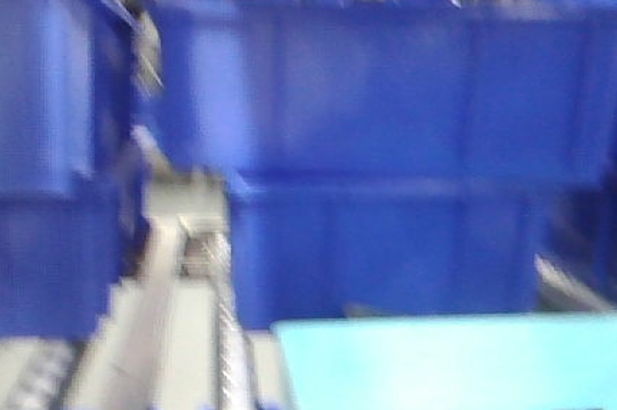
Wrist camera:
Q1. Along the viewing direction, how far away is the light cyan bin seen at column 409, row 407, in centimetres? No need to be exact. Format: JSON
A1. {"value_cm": 53}

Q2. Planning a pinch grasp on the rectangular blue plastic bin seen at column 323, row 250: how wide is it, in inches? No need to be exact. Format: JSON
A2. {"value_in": 6}

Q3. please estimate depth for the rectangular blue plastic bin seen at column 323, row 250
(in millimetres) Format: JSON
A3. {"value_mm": 707}

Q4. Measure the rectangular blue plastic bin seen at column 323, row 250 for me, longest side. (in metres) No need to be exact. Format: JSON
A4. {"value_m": 0.31}

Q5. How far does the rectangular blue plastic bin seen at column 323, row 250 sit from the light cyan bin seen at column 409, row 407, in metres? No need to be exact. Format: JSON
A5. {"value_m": 0.22}

